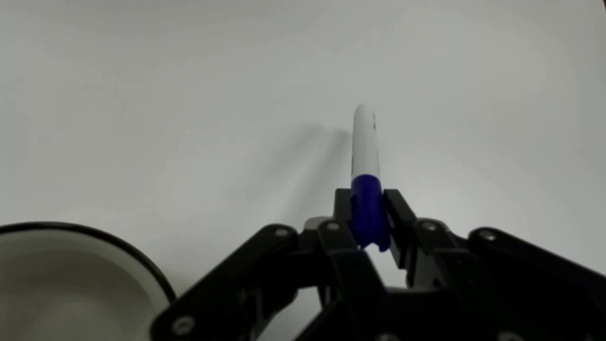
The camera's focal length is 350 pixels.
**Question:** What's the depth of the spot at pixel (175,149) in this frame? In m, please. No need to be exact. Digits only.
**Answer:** 0.23

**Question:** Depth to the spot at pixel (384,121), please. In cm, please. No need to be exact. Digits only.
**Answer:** 30

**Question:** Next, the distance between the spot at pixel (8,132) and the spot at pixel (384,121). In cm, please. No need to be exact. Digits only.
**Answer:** 26

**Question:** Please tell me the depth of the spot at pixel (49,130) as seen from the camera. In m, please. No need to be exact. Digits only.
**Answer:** 0.20

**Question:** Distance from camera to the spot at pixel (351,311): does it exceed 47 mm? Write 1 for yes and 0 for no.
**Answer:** 1

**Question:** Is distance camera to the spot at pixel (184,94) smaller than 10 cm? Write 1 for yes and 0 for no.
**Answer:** 0

